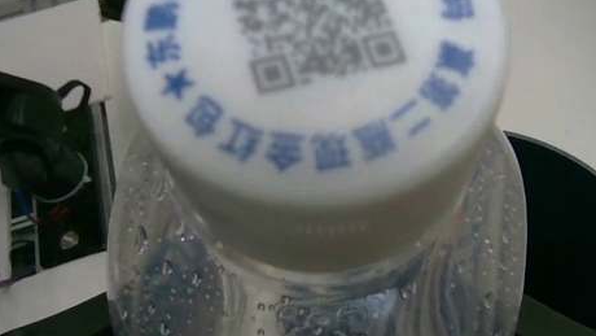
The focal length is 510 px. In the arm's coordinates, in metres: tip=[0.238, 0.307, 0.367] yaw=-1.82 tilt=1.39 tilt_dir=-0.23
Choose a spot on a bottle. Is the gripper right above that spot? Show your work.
Bottle: pixel (316, 245)
Spot straight below the gripper: (326, 245)
Gap right in the image: about 0.007 m
Gap up in the image: about -0.033 m
Image right, in the arm's axes = (cos(yaw), sin(yaw)) = (cos(-1.82), sin(-1.82)) = (-0.247, -0.969)
Image up, in the arm's axes = (-sin(yaw), cos(yaw)) = (0.969, -0.247)
Move = gap right * image right + gap up * image up = 0.007 * (-0.247, -0.969) + (-0.033) * (0.969, -0.247) = (-0.034, 0.001) m
New position = tip + move = (0.238, 0.307) + (-0.034, 0.001) = (0.204, 0.308) m
Distance to move = sqrt((-0.034)^2 + 0.001^2) = 0.034 m
Lined up (within 0.02 m)? 0.034 >= 0.02, so no
